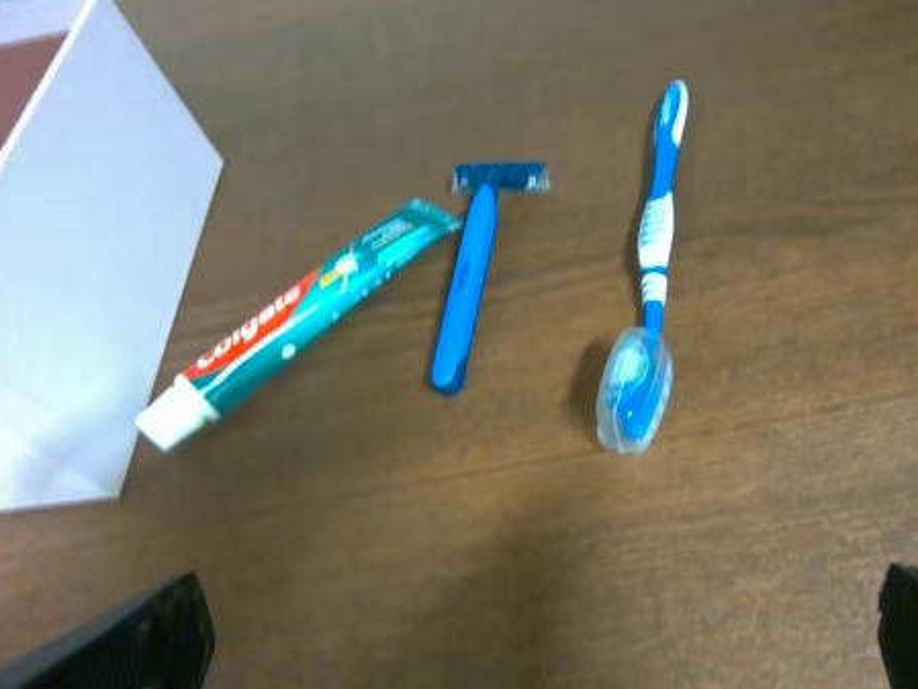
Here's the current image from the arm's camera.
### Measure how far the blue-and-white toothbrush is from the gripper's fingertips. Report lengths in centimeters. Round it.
12 centimeters

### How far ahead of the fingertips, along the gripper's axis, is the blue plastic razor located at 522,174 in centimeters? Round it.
23 centimeters

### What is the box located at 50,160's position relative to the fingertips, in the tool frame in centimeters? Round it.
Left 17 centimeters; up 4 centimeters; forward 17 centimeters

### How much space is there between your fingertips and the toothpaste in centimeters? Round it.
19 centimeters

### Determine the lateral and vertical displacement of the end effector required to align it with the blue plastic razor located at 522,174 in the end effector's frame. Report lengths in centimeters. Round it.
Left 0 centimeters; up 3 centimeters

